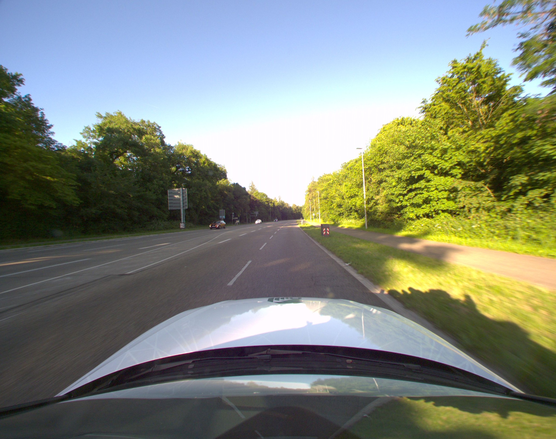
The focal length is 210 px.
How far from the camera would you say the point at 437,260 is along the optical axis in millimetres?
6574

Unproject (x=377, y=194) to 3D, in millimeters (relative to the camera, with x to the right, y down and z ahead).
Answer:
(10047, -2446, 21940)

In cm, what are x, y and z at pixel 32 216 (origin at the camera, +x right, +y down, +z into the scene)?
(-2280, -19, 1904)

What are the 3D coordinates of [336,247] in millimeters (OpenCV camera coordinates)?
(2636, 1401, 9962)

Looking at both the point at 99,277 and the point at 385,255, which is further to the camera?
the point at 385,255

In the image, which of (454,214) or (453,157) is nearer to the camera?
(453,157)

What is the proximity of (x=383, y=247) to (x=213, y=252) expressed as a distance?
792cm

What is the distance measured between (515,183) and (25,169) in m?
29.7

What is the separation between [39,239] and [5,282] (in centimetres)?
1856

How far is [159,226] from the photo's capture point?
32443 mm

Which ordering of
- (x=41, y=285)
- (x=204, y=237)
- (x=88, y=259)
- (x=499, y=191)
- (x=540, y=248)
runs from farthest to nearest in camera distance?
(x=204, y=237), (x=499, y=191), (x=88, y=259), (x=540, y=248), (x=41, y=285)

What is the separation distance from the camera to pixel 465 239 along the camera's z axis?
31.6 feet

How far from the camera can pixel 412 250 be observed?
896 cm

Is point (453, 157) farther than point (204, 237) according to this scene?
No

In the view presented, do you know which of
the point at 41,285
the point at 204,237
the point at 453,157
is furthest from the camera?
the point at 204,237

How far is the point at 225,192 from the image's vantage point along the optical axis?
206 ft

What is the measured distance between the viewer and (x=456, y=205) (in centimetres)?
1174

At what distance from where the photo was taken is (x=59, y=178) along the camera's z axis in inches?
712

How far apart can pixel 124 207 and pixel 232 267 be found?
86.6 feet

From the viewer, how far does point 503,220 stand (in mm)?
9555

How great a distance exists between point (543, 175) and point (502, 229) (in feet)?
7.84

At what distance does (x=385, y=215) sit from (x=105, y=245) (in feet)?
73.4

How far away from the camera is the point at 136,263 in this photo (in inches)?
307
